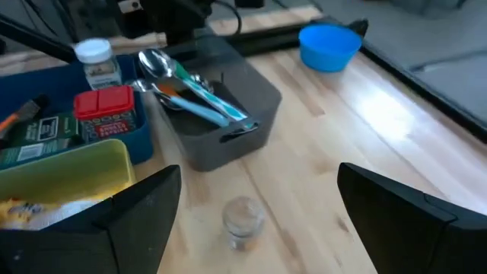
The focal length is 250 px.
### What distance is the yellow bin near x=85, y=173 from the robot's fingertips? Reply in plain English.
The distance separating the yellow bin near x=85, y=173 from the fingertips is 27.0 centimeters.

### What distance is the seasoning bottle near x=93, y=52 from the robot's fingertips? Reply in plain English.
The distance separating the seasoning bottle near x=93, y=52 from the fingertips is 33.2 centimeters.

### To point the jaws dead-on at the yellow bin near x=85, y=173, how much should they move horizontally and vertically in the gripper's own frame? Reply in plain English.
To line the gripper up with the yellow bin near x=85, y=173 in its own frame, it should move 19.7 centimeters left and 9.0 centimeters down.

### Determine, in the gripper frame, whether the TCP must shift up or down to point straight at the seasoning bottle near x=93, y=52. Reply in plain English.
To aim directly at the seasoning bottle near x=93, y=52, the end effector must shift, in its own frame, up.

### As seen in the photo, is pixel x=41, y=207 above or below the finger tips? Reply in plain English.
Pixel x=41, y=207 appears below the finger tips in the photo.

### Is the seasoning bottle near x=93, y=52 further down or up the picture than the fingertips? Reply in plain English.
In the picture, the seasoning bottle near x=93, y=52 appears further up.

